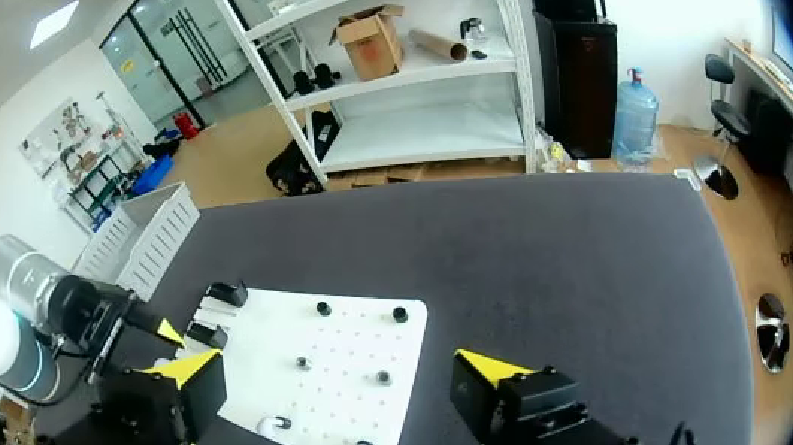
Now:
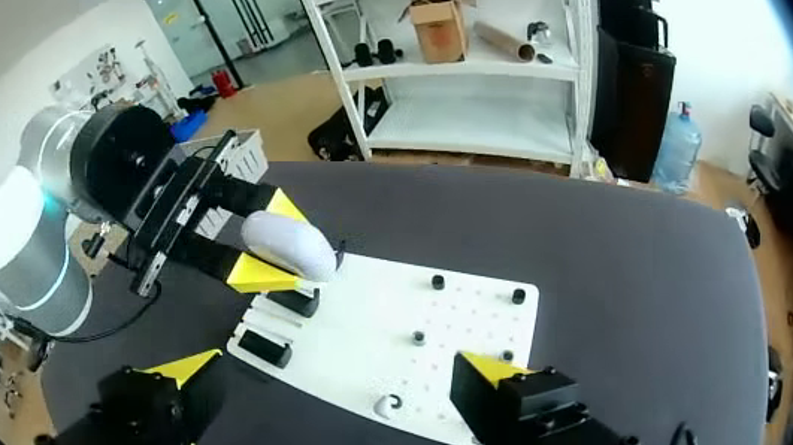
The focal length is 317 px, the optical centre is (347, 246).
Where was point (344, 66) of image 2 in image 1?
[286, 97]
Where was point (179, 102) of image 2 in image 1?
[145, 149]
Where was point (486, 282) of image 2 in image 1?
[371, 304]
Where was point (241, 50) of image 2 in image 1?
[199, 89]
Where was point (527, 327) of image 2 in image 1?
[412, 344]
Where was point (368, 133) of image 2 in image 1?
[320, 159]
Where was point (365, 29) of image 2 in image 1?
[305, 55]
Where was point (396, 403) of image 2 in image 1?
[282, 424]
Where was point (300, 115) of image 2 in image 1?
[259, 148]
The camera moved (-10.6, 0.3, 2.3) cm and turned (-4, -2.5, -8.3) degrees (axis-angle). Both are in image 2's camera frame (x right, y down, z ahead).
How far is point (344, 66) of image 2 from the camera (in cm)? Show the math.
Same point in image 1: (286, 97)
Lens distortion: too large to triangulate
Estimated depth ≈ 137.8 cm
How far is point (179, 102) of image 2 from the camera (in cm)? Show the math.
Same point in image 1: (145, 149)
Lens distortion: too large to triangulate
Estimated depth ≈ 373.1 cm
